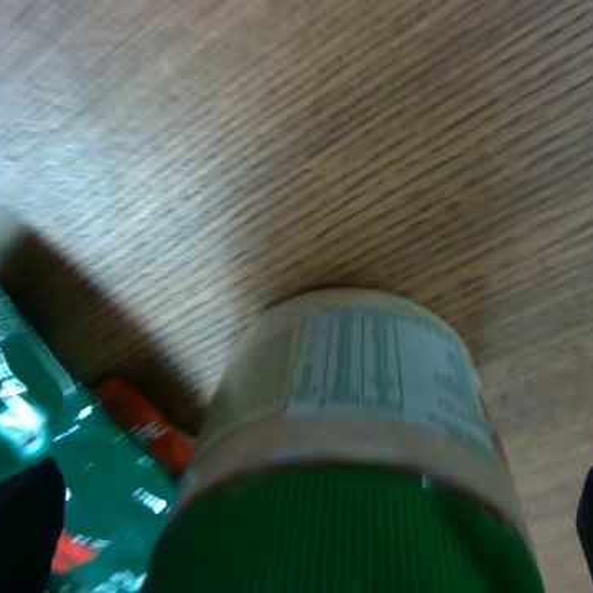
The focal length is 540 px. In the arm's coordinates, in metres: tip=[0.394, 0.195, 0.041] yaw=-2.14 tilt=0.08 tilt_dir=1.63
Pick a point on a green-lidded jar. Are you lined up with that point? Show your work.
Green-lidded jar: pixel (350, 494)
Where the gripper would land: (335, 337)
Offset right in the picture ~ 0.005 m
Offset up in the picture ~ 0.016 m, ignoring height (the point only appears below the landing spot because of the viewpoint)
Picture right, in the arm's axes = (cos(yaw), sin(yaw)) = (cos(-2.14), sin(-2.14)) = (-0.539, -0.842)
Picture up, in the arm's axes = (-sin(yaw), cos(yaw)) = (0.842, -0.539)
Move = offset right * picture right + offset up * picture up = 0.005 * (-0.539, -0.842) + 0.016 * (0.842, -0.539) = (0.011, -0.013) m
Goal = tip + move = (0.394, 0.195) + (0.011, -0.013) = (0.405, 0.182) m
Length of the move = sqrt(0.011**2 + (-0.013)**2) = 0.017 m
Lined up (within 0.02 m)? 0.017 < 0.02, so yes
